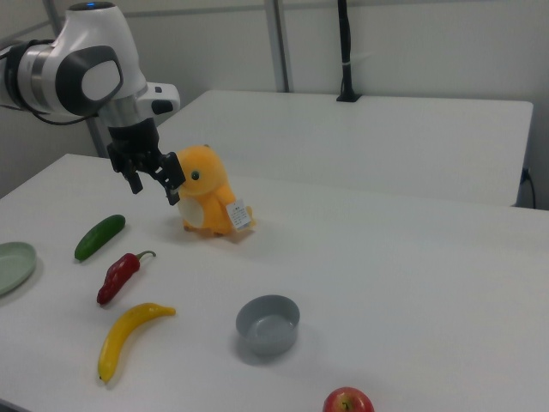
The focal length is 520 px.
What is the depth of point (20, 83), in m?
0.715
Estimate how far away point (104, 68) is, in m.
0.721
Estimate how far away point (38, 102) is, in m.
0.722
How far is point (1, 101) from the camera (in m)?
0.737
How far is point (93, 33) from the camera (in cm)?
72.5
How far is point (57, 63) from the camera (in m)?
0.688
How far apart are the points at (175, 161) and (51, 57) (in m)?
0.258
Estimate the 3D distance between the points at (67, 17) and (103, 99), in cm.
12.7
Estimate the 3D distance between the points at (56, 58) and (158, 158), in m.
0.239
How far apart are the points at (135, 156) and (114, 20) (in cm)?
23.8
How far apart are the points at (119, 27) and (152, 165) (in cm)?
23.3
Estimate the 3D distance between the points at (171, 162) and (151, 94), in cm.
11.7
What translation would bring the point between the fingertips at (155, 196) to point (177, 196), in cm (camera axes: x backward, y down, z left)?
3.3, 0.1, -4.7
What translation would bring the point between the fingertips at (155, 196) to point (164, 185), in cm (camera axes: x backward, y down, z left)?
5.8, -1.7, -2.8
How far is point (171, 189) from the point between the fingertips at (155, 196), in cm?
6.7
